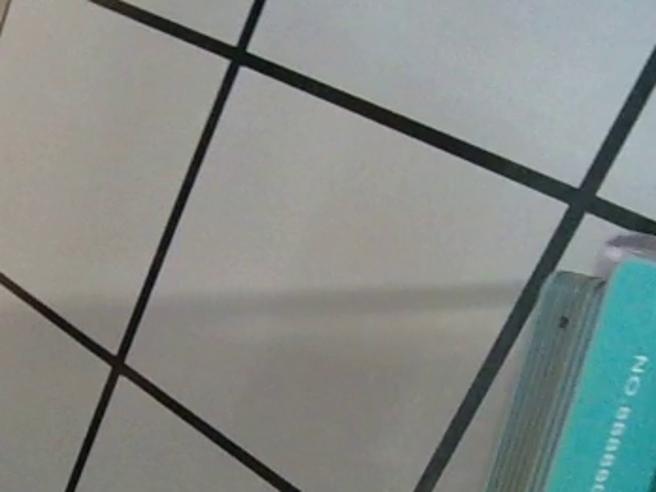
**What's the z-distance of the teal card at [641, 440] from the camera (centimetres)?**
10.7 cm.

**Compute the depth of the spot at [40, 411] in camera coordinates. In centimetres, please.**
24.2 cm.

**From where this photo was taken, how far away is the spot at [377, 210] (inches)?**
7.6 in.

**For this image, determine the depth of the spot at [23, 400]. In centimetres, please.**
24.6 cm.

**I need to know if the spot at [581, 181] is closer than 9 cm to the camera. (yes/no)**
No.

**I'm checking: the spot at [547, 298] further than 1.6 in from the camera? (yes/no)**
Yes.

